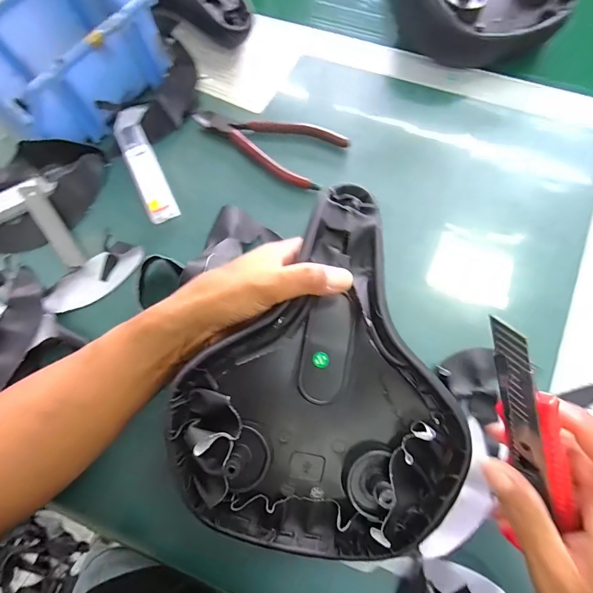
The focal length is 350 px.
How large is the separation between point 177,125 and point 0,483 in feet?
1.09

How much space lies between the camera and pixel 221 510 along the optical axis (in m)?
0.23

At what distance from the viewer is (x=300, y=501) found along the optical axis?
0.23 m

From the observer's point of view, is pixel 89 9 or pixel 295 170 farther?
pixel 89 9

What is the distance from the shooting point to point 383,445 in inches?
9.01

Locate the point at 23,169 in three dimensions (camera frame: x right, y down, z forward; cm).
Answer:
(-28.6, -13.3, 36.9)

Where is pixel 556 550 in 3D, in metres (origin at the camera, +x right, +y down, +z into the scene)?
(0.126, 0.124, 0.171)

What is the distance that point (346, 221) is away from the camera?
9.99 inches

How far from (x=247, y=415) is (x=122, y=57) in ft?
1.18

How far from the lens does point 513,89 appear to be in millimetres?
390

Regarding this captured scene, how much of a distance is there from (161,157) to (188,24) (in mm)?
200

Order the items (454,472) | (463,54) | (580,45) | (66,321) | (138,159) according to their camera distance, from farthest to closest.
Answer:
(580,45)
(463,54)
(138,159)
(66,321)
(454,472)

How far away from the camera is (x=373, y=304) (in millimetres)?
231

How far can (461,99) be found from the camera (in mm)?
378

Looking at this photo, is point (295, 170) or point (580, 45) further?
point (580, 45)

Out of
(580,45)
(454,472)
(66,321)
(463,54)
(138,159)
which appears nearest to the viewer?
(454,472)

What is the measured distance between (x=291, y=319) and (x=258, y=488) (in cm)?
11.2

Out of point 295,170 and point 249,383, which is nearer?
point 249,383

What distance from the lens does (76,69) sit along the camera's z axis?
31.7 centimetres

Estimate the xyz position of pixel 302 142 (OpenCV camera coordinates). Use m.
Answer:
(0.006, -0.158, 0.362)

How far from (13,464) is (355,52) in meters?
0.47

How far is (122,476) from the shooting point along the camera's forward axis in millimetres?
269

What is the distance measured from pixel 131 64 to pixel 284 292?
1.035 ft
